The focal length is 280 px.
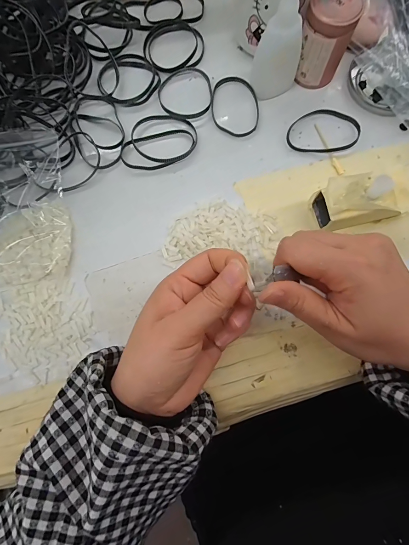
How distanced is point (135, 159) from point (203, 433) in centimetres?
24.3

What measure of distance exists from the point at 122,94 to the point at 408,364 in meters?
0.34

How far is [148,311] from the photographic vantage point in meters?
0.19

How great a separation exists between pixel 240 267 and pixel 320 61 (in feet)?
0.76

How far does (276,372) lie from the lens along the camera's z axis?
23.9 cm

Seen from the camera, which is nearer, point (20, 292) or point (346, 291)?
point (346, 291)

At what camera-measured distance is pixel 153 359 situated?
169 mm

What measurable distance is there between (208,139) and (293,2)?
11.9 cm

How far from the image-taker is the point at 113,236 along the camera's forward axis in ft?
0.89

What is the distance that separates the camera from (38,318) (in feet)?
0.83

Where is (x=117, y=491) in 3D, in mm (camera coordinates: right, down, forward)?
(-51, 127, 165)

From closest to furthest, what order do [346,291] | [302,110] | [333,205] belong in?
[346,291] < [333,205] < [302,110]

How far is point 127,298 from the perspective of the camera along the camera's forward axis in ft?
0.84

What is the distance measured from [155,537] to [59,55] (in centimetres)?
69.7

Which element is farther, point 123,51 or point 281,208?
point 123,51

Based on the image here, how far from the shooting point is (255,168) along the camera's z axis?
0.28 metres

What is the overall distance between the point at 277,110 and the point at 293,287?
0.21 meters

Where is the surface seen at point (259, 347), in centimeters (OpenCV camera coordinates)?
(4.8, 6.4, 24.5)

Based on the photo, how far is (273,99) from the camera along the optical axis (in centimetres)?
29.2

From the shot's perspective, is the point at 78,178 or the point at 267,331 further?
the point at 78,178

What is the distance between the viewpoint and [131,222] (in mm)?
274

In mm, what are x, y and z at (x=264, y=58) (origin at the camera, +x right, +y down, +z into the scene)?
(55, -196, 262)

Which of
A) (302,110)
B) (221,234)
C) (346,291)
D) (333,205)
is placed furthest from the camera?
(302,110)
